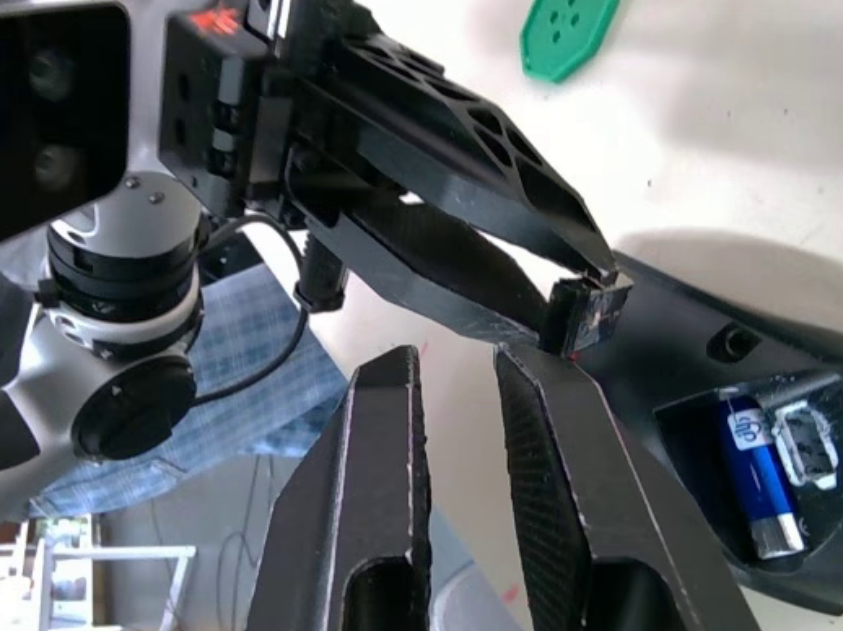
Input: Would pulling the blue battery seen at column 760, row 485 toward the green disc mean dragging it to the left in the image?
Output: yes
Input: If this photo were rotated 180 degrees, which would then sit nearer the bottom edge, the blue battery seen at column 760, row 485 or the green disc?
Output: the green disc
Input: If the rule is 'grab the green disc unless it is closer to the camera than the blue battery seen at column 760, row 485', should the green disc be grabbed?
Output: yes
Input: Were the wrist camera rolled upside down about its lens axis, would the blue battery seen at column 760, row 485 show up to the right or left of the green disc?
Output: left
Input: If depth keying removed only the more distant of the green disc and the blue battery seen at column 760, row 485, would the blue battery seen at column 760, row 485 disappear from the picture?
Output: no
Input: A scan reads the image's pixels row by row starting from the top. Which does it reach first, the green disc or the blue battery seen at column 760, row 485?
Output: the green disc
